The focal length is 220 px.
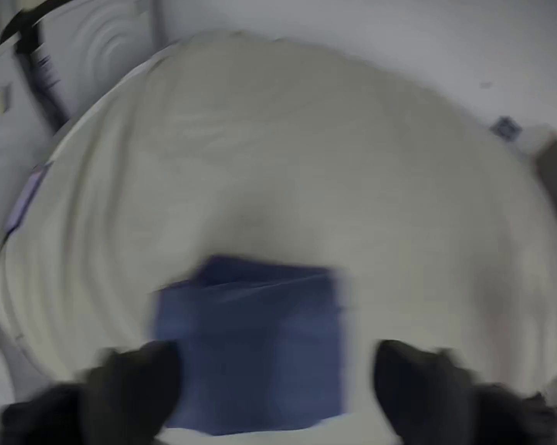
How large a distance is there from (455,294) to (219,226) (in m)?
0.510

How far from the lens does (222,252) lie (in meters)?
0.306

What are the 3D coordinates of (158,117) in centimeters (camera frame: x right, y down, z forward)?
(-27.1, -24.8, 42.2)

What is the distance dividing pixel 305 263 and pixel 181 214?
20.5cm

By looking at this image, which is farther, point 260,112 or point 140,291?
point 260,112

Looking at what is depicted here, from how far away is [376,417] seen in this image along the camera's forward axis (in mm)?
238

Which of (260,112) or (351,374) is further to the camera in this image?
(260,112)

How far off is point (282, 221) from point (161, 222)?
19.2cm

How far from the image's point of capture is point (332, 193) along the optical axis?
1.355ft

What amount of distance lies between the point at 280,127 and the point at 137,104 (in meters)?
0.368

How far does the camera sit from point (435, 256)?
1.330ft

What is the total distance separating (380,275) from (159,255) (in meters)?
0.354

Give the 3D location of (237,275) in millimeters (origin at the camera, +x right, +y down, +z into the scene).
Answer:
(-57, 73, 294)

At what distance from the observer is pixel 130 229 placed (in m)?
0.288

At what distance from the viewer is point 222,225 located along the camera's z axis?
0.327 meters

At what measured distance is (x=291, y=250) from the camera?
0.331 meters

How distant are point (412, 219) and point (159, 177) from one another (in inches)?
20.52

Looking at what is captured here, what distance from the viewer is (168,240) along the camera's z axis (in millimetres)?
295

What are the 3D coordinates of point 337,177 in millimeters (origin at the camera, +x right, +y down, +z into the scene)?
(120, -93, 438)

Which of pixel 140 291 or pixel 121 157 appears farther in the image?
pixel 121 157

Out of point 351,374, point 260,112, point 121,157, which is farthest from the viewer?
point 260,112

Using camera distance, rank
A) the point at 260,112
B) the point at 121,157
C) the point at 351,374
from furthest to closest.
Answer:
the point at 260,112, the point at 121,157, the point at 351,374

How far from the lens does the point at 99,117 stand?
38.6 cm
